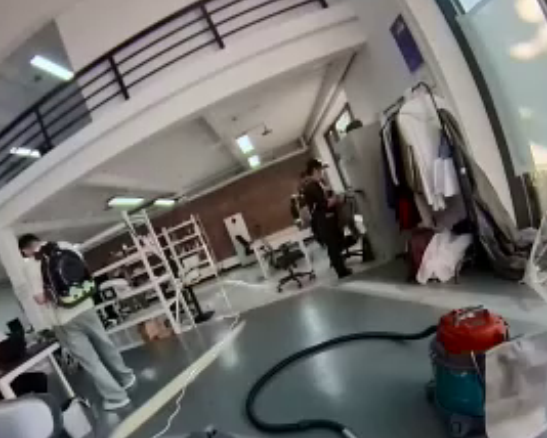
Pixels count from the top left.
**Question:** How far is the vacuum at (x=470, y=361) from where the picture was taken? No need to be exact.
**Answer:** Approx. 91 cm

**Question:** Does the point at (x=179, y=404) lie farther from the camera than the point at (x=332, y=21)? True or false?
**Answer:** False

**Question:** What is the depth value of the point at (x=367, y=346)? No need to be exact.
**Answer:** Approx. 184 cm

**Question:** how much further is the point at (x=21, y=203) than the point at (x=474, y=156) from the cam
No need to be exact.
**Answer:** Approx. 91 cm

**Question:** the depth at the point at (x=449, y=117)? No need to be exact.
**Answer:** Approx. 219 cm

